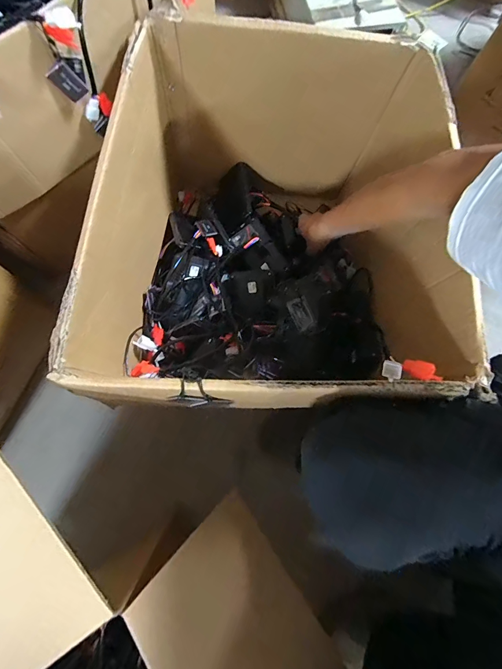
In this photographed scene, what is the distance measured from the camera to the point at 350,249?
2.432 feet

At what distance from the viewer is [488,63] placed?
71.3 cm

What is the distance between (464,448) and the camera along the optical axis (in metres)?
0.420

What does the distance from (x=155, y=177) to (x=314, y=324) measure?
416 mm

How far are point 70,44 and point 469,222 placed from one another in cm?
52.3

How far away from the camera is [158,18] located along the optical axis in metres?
0.456

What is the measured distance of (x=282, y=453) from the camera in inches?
28.57

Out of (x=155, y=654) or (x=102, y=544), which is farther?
(x=102, y=544)

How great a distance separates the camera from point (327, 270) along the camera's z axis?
68.7cm

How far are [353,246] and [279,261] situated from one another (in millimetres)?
164

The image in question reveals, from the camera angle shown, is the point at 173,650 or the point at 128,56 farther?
the point at 128,56

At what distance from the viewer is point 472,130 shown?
2.813 feet

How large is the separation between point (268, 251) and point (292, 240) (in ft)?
0.251

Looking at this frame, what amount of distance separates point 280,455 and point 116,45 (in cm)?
77.0

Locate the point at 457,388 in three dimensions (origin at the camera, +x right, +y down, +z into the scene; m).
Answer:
(0.207, 0.049, 0.374)

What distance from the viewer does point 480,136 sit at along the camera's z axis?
0.858 meters

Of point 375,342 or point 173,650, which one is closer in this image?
point 173,650

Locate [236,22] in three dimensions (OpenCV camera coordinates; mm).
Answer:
(-23, -477, 463)

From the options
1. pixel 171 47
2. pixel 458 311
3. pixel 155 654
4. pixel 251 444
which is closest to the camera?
pixel 155 654

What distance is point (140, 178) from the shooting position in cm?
57.5

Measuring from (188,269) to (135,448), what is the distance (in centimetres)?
33.6

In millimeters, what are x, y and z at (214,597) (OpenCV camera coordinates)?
(-40, 268, 416)

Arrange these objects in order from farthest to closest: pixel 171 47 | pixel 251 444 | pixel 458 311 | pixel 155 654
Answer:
1. pixel 251 444
2. pixel 171 47
3. pixel 458 311
4. pixel 155 654
